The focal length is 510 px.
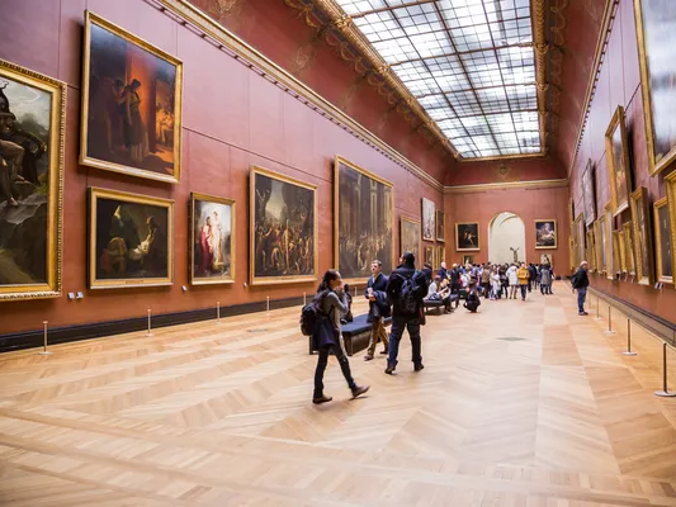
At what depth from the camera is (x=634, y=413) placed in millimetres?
4714

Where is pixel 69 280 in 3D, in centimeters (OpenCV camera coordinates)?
(-491, 50, 940)

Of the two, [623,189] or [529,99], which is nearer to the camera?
[623,189]

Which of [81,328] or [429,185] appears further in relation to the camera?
[429,185]

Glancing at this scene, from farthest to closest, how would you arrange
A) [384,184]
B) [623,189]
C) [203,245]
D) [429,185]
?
[429,185]
[384,184]
[203,245]
[623,189]

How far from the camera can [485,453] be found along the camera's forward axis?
12.7 feet

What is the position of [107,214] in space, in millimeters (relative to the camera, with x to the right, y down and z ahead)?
(-4536, -761, 10103)

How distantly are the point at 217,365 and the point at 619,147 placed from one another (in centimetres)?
928

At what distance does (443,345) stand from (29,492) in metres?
7.03

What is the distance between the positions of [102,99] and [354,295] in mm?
14015

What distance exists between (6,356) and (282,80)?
11.5 m

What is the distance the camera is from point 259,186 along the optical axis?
14866mm

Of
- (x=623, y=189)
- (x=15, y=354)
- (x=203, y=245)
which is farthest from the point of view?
(x=203, y=245)

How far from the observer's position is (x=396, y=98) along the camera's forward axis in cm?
2439

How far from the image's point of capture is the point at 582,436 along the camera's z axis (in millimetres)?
4143

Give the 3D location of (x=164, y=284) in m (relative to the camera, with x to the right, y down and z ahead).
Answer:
(-3.88, 0.69, 11.47)

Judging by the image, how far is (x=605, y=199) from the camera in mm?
14111

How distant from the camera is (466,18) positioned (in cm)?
1706

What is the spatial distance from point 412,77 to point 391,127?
3749 mm

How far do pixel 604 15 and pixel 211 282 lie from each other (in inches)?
445

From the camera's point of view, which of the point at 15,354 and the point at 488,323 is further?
the point at 488,323

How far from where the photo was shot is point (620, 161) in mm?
10624

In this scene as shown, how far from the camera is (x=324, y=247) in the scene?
18935 millimetres
